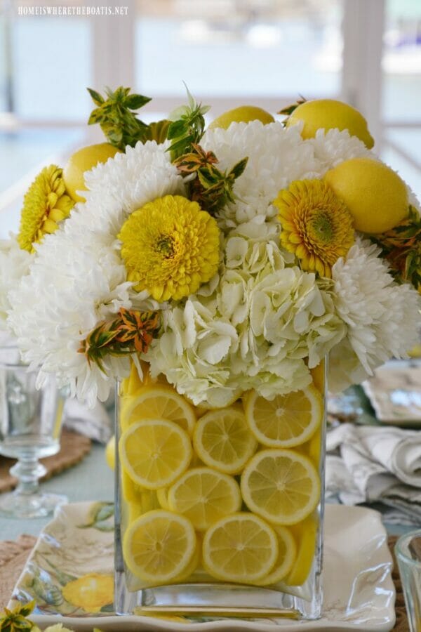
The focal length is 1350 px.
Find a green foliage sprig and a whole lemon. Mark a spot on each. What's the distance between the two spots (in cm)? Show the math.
Green foliage sprig: at (186, 127), depth ≈ 99.6 cm
Whole lemon: at (330, 119), depth ≈ 107.9 cm
Gap in the image plane ≈ 11.5 cm
Depth gap = 107.9 − 99.6 = 8.3 cm
Distance = √(gap in the image plane² + depth gap²) = √(11.5² + 8.3²) = 14.2 cm
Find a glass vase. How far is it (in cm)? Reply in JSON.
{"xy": [218, 504], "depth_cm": 104.6}
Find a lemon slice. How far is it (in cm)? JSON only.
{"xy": [284, 417], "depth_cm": 103.7}
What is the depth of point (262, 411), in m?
1.034
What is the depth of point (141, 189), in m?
0.974
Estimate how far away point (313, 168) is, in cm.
102.5
